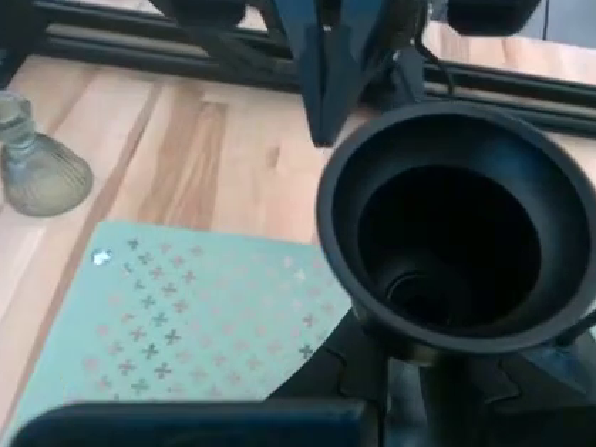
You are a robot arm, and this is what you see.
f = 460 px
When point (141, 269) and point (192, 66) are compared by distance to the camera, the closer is point (141, 269).
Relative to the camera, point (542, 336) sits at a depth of 5.7cm.
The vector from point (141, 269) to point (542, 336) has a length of 21.8cm.
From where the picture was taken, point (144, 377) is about 21.6cm away.
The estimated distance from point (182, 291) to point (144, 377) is 4.4cm.
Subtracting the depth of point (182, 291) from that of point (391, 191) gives -15.3cm.
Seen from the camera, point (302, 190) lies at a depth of 44.6cm.
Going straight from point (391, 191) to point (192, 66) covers 47.4cm.
